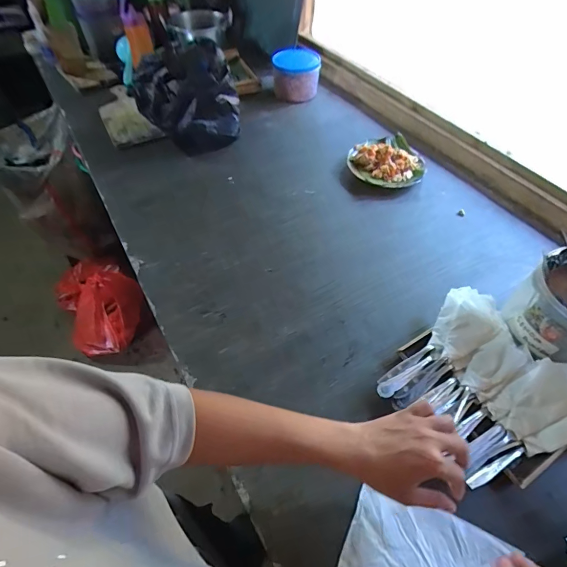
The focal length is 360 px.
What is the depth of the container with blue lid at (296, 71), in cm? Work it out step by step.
Edges: (296, 46), (296, 103)
Real size ≈ 16.9 cm
Size in the image = 103 - 46 = 57 px
Depth = focal length * real size / size in the image = 360 * 16.9 / 57 = 106.7 cm
